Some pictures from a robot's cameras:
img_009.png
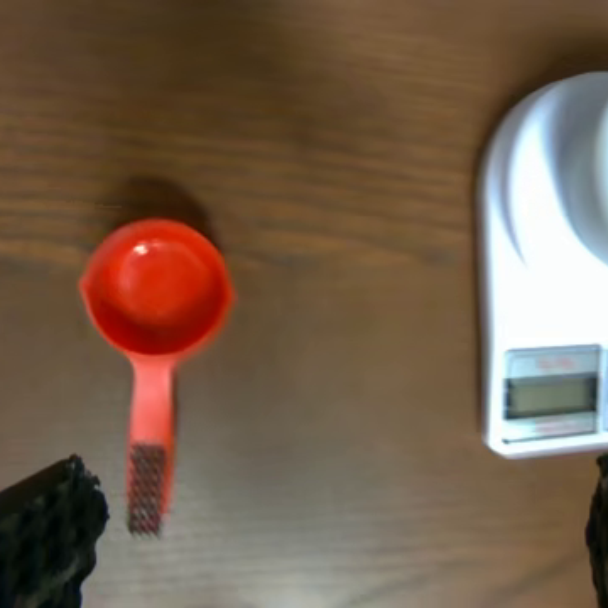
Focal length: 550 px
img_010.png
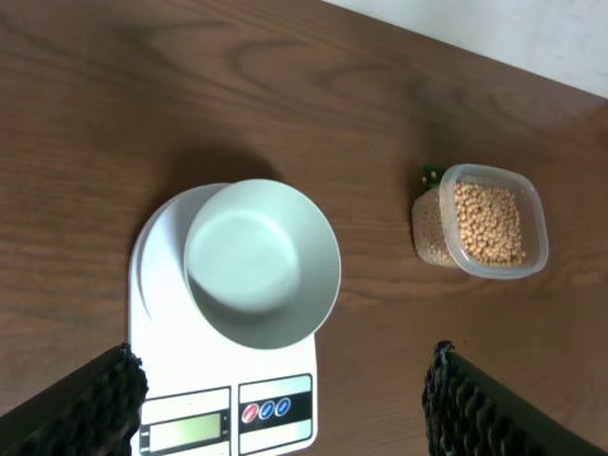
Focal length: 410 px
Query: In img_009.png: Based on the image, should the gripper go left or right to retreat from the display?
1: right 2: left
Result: 2
